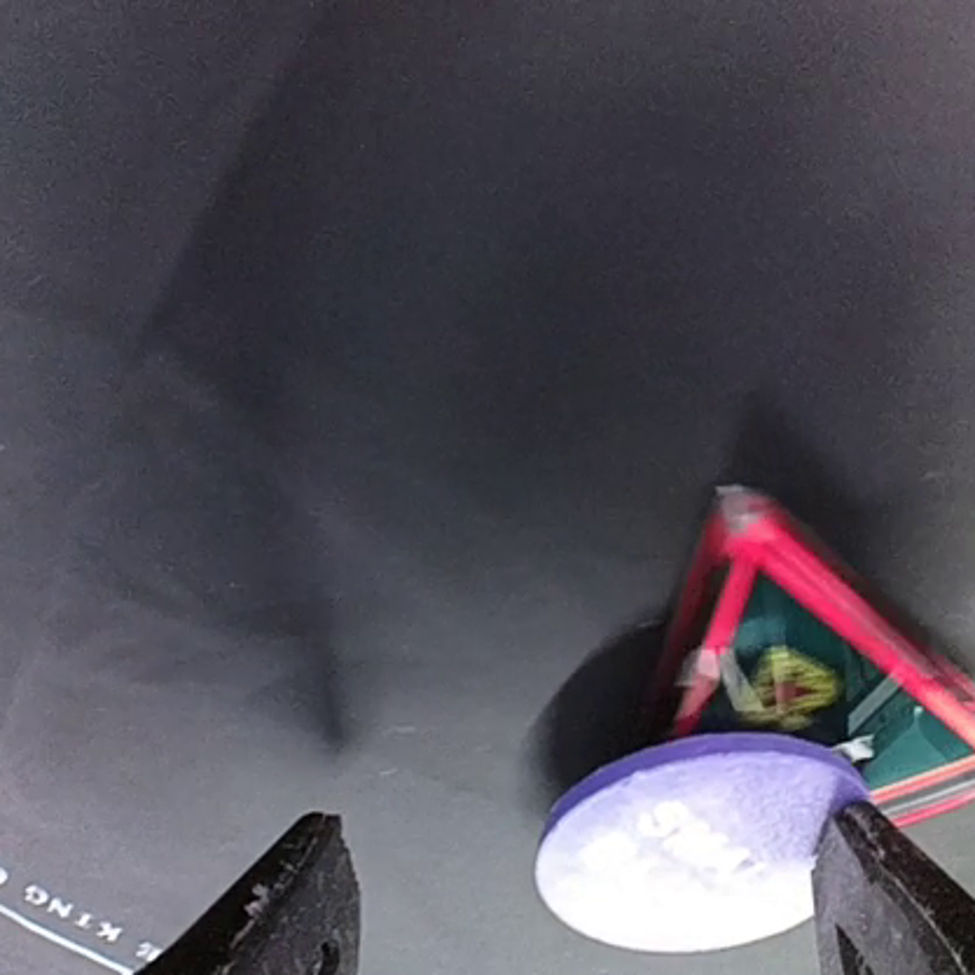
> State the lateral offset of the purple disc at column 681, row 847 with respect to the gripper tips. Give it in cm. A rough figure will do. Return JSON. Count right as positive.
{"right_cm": 1}
